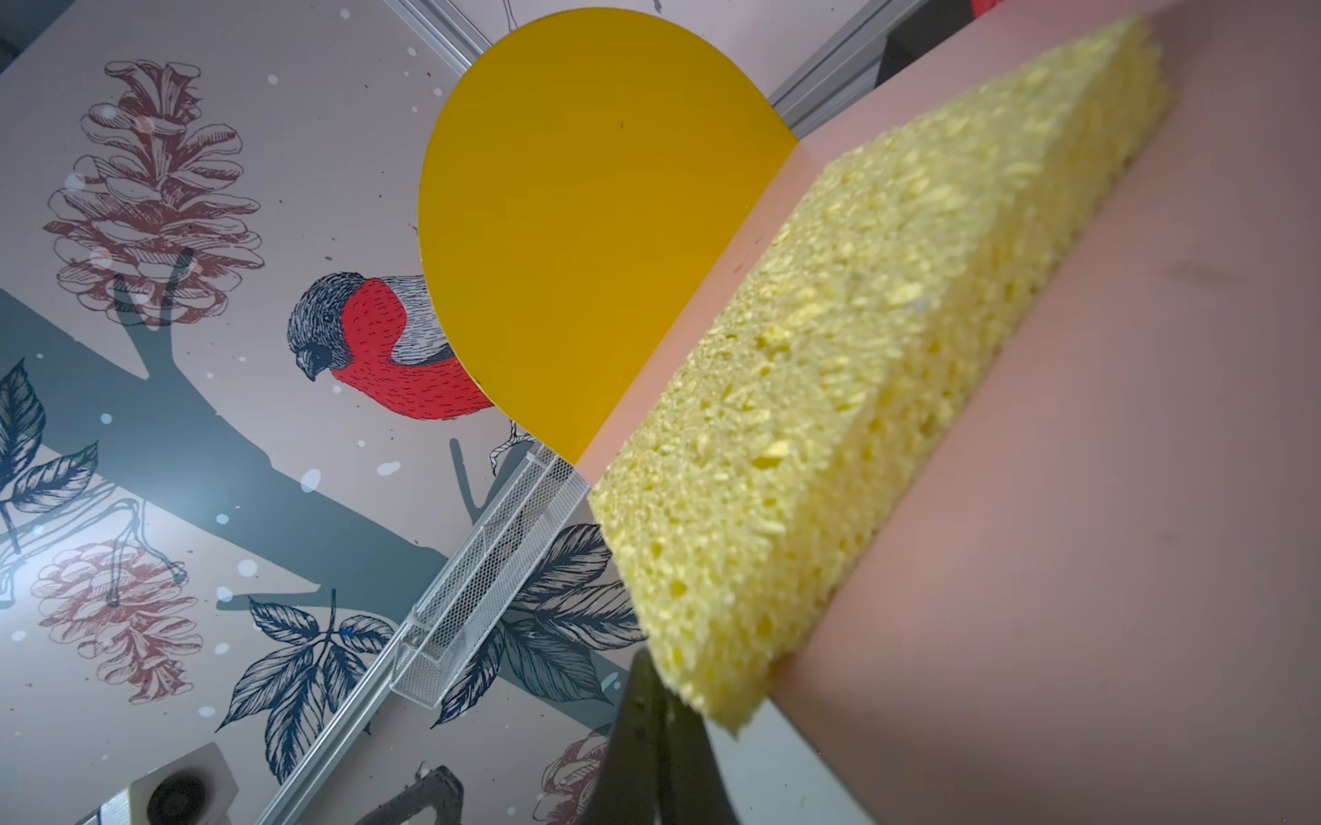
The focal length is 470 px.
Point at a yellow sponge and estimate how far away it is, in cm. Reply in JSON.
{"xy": [764, 471], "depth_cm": 8.0}
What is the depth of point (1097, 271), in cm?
6.7
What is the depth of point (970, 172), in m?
0.080
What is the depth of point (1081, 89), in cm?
7.0
